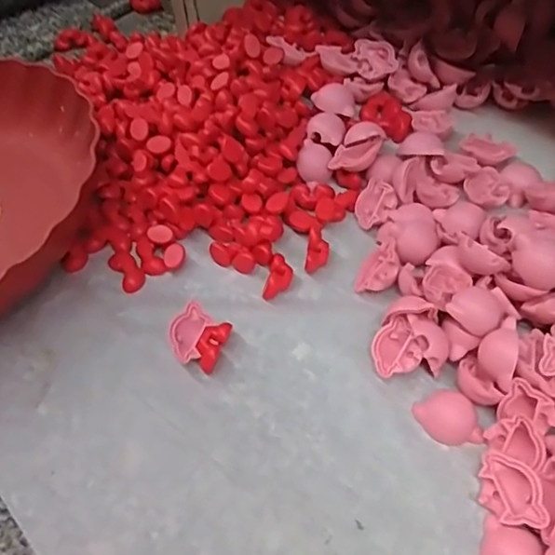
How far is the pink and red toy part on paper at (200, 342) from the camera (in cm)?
34.6
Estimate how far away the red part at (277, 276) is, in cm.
37.0
